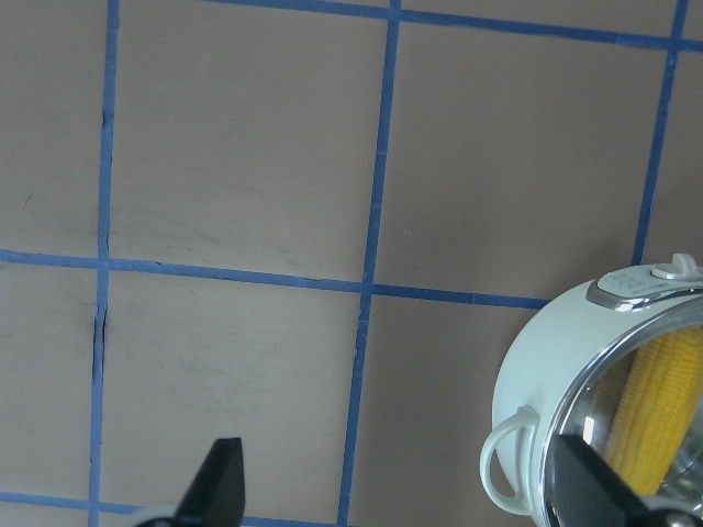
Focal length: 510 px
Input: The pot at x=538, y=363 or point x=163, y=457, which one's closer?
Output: the pot at x=538, y=363
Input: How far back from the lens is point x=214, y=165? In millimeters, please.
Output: around 452 millimeters
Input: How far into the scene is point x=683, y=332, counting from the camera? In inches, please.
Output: around 14.8 inches
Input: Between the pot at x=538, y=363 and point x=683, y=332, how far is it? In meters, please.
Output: around 0.108 meters
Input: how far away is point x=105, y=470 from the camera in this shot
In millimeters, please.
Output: around 487 millimeters
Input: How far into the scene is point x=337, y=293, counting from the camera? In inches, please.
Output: around 18.3 inches
